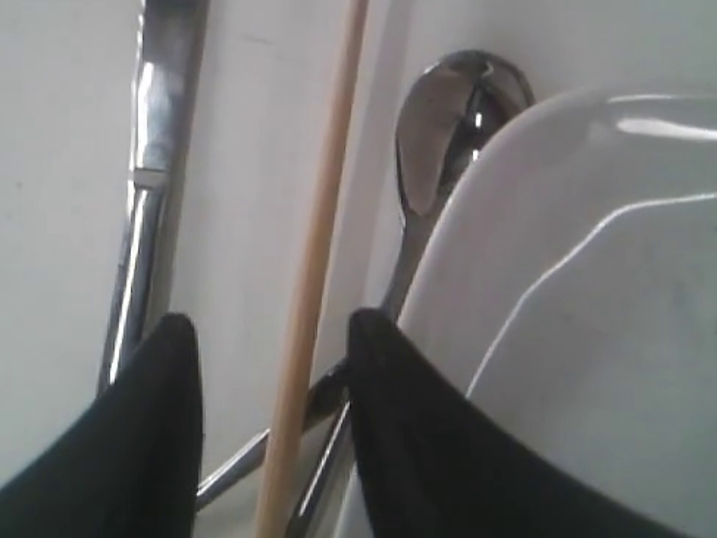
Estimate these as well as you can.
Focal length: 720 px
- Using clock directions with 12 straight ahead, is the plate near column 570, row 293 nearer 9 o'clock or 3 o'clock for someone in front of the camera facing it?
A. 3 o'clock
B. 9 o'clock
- B
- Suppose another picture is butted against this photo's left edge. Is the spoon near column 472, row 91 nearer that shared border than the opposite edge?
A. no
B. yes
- A
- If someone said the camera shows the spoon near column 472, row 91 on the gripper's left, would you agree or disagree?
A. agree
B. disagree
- B
